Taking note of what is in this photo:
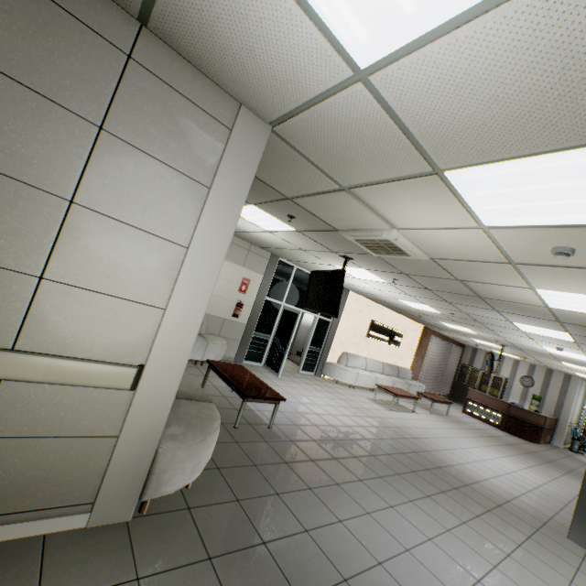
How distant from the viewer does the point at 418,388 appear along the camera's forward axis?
13.0m

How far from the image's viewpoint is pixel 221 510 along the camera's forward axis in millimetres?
2656

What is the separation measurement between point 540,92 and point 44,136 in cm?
260

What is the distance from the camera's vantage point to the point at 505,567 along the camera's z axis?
3.25 metres

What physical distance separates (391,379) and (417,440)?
4.99 meters

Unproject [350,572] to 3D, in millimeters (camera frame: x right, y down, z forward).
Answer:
(480, 2348, 2459)

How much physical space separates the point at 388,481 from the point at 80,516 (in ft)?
12.8

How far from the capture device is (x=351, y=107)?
1.91 meters

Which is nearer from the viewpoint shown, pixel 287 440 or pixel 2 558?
pixel 2 558

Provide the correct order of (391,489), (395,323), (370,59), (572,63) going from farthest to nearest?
(395,323), (391,489), (370,59), (572,63)

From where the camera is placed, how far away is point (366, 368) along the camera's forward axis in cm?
1155

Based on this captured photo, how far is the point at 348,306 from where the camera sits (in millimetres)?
10797

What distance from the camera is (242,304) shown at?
26.4 feet

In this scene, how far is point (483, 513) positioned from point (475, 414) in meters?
10.4

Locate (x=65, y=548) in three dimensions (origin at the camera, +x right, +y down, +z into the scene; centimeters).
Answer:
(-147, 164, 189)

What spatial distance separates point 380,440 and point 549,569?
2792 millimetres

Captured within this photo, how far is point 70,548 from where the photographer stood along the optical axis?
190 cm

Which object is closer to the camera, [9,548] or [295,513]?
[9,548]

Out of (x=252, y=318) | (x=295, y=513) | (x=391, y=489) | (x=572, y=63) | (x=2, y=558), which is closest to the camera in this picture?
(x=572, y=63)

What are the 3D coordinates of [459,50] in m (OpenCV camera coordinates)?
(0.76, -1.11, 1.34)

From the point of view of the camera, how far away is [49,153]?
1.68 m

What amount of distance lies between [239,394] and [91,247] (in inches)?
129

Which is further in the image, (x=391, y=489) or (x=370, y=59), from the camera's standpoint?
(x=391, y=489)
